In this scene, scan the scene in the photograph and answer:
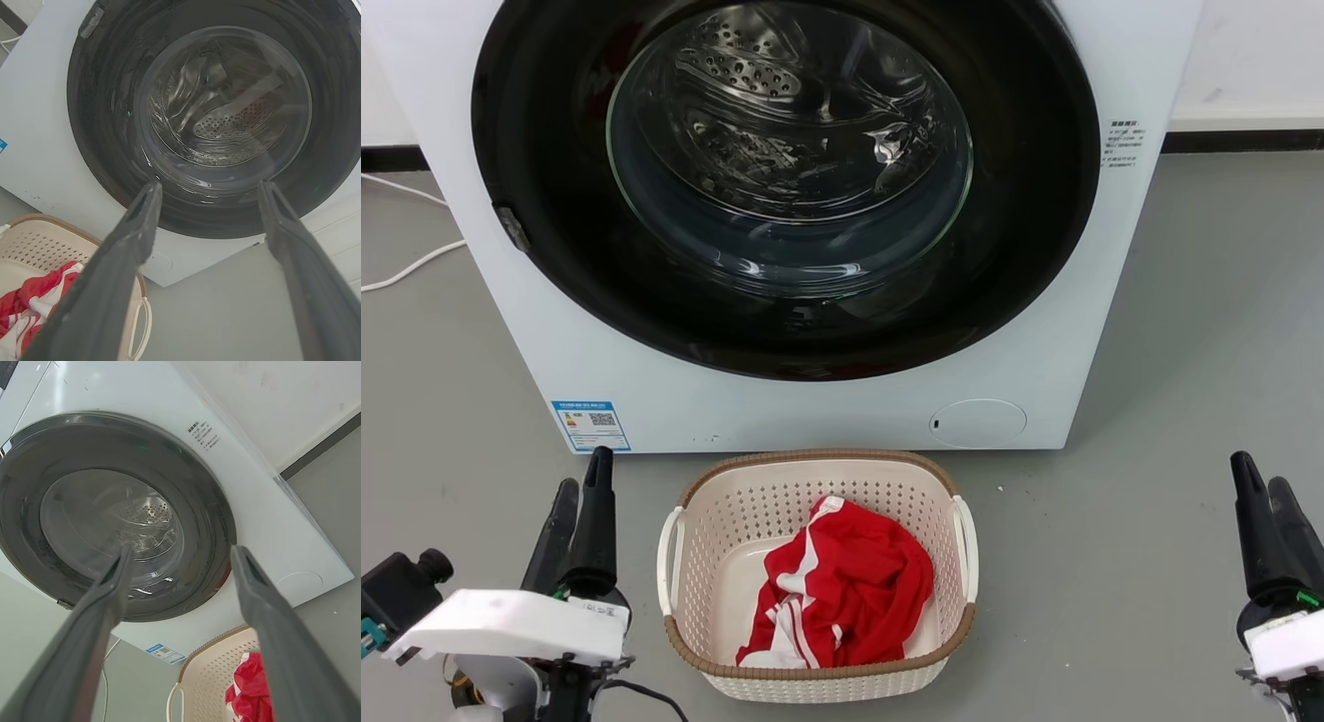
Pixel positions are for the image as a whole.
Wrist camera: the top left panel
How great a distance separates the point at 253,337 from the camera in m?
0.98

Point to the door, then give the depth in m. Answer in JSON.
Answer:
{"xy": [346, 101], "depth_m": 0.351}

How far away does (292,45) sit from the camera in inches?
13.25

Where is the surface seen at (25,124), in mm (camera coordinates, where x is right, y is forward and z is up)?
(-279, 477, 102)

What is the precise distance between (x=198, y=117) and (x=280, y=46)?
197 mm

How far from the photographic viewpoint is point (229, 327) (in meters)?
0.91

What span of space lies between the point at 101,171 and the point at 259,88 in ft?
1.08

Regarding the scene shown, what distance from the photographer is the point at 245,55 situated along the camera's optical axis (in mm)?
388

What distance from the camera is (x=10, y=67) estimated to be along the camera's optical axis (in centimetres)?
41.9

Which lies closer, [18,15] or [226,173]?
[226,173]

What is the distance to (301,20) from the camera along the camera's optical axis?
0.31 meters

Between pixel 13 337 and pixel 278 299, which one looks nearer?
pixel 13 337

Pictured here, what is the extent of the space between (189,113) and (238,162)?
0.15 metres

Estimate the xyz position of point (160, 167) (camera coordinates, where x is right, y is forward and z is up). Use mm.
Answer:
(-39, 513, 27)

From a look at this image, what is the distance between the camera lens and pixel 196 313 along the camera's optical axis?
32.95 inches

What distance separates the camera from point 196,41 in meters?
0.38

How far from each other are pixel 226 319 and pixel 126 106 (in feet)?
2.82

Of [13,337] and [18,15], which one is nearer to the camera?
[13,337]
